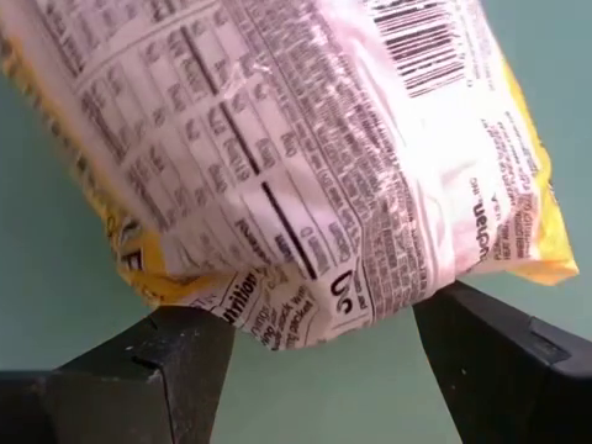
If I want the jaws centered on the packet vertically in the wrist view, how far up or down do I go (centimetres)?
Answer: 4.3 cm up
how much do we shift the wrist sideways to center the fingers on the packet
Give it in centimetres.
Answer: 0.9 cm to the left
